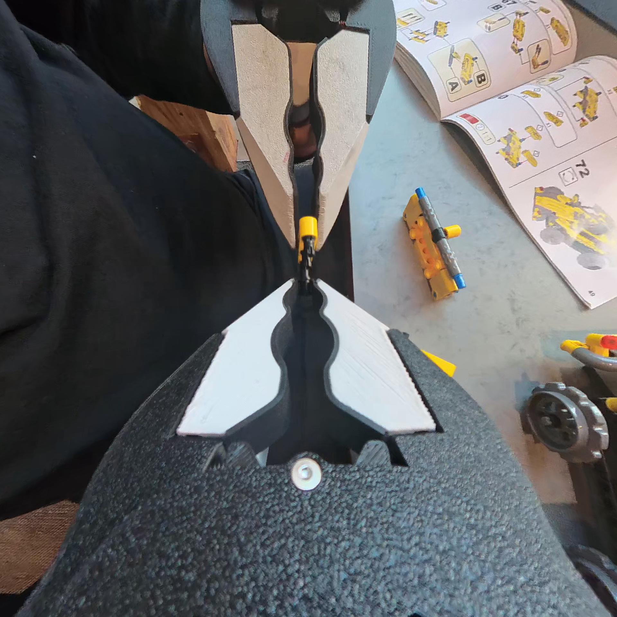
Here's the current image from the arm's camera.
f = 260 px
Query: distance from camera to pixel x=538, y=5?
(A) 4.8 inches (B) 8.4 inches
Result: B
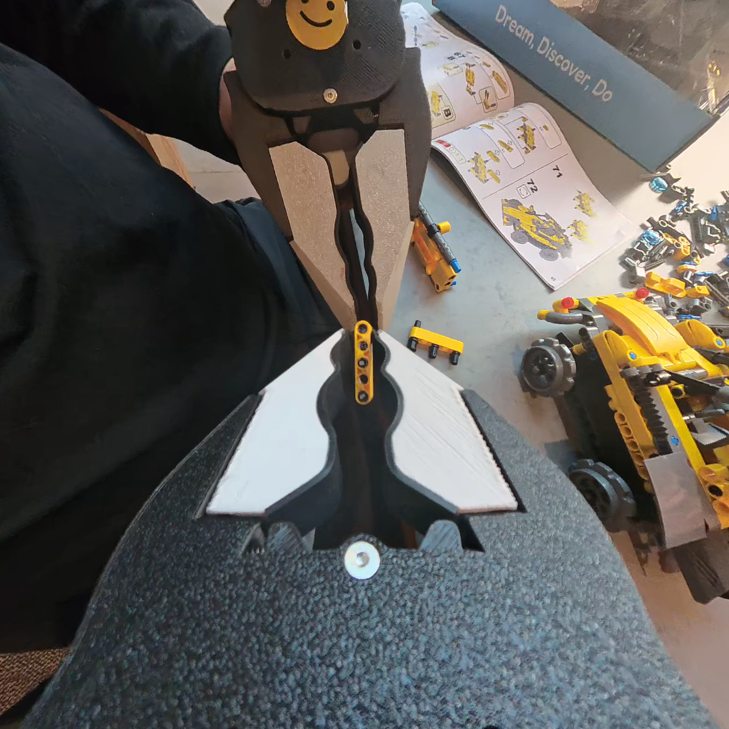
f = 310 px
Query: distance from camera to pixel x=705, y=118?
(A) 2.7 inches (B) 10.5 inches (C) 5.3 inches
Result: B
